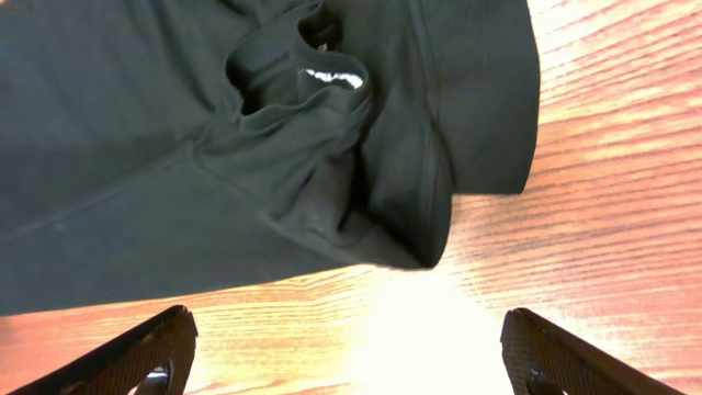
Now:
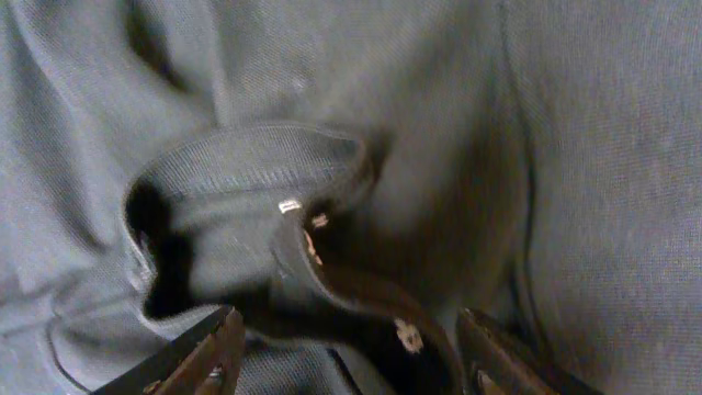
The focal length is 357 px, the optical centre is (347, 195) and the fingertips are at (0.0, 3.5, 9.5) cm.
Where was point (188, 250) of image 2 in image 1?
[258, 100]
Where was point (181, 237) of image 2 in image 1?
[254, 92]
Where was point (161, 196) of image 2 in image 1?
[239, 68]
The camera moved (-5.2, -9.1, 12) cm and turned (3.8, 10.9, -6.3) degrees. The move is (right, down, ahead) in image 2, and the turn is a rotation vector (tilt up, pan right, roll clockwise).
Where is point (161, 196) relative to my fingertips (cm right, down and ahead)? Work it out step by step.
Same point in image 1: (239, 68)
Lens distortion: small
Corrected for the turn = (239, 68) rotated by (-3.8, -10.9, 6.3) degrees = (178, 70)
Shift in y = 70 - 196 = -126 px
Pixels from centre = 70 - 195 = -125 px
Depth = (focal length · move down - pixels from centre · move ahead) / shift = (357 · (-9.1) - (-125) · 12) / (-126) = (-3248.7 - (-1500)) / (-126) = -1748.7 / (-126) = 13.9 cm
Right of the camera = (x - centre x) · depth / focal length = (161 - 347) · 13.9 / 357 = -7.2 cm
Down from the camera = (y - centre y) · depth / focal length = (196 - 195) · 13.9 / 357 = 0.0 cm
From the fingertips = (right, down, depth) - fingertips = (-7.2, 0.0, 13.9) - (0.0, 3.5, 9.5) = (-7.2, -3.5, 4.4) cm
Between the fingers? no
